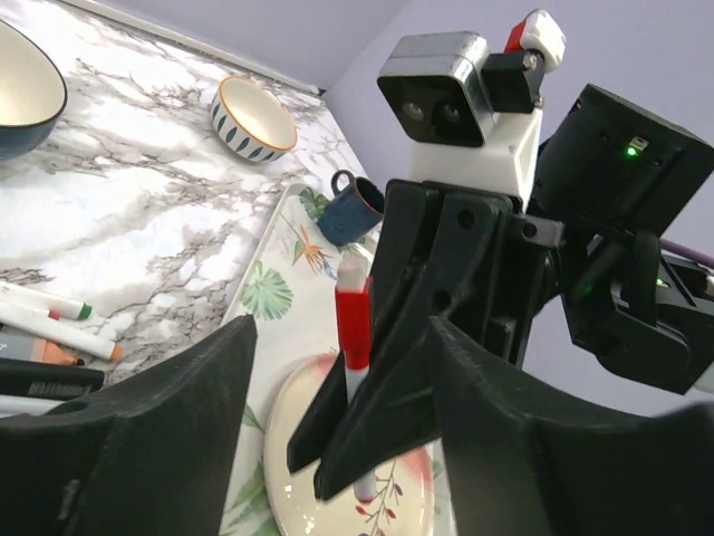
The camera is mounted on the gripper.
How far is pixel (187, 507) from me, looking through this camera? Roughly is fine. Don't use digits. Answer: four inches
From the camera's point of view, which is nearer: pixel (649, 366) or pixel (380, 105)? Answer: pixel (649, 366)
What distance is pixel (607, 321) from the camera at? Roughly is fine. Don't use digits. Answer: nine inches
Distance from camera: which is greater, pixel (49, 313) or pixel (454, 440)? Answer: pixel (49, 313)
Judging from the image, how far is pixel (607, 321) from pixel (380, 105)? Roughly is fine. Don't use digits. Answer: twenty-seven inches
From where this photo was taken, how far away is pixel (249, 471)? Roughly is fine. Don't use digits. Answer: thirteen inches
